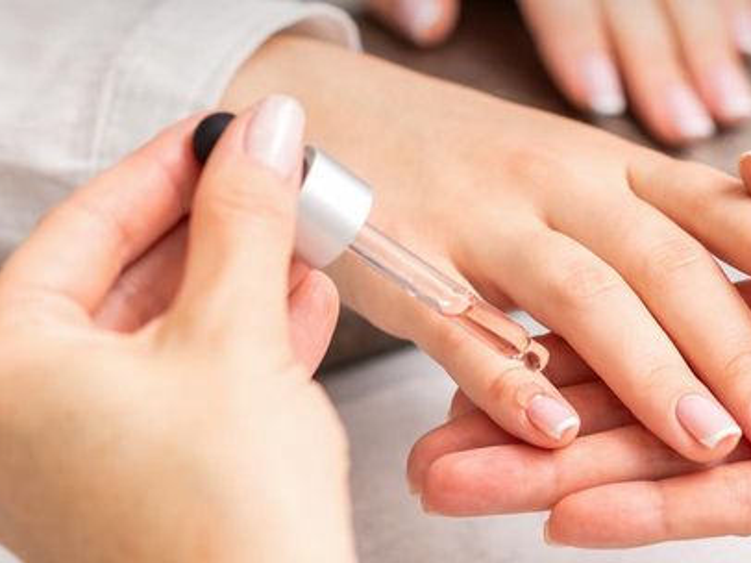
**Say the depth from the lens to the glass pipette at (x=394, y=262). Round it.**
45 cm

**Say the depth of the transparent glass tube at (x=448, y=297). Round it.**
47 cm

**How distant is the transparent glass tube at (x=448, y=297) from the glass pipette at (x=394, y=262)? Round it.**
2 cm

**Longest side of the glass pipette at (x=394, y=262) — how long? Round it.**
8 cm

